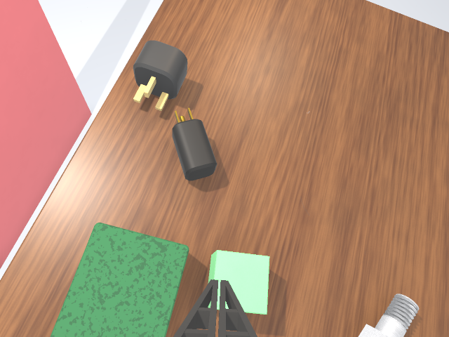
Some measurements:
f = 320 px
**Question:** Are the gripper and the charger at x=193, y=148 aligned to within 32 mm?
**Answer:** Nope.

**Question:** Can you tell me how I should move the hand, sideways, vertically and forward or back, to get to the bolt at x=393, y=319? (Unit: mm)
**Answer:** 139 right / 74 down / 122 forward

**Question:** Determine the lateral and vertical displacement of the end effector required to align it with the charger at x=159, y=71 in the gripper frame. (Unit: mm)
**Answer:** 56 left / 133 up

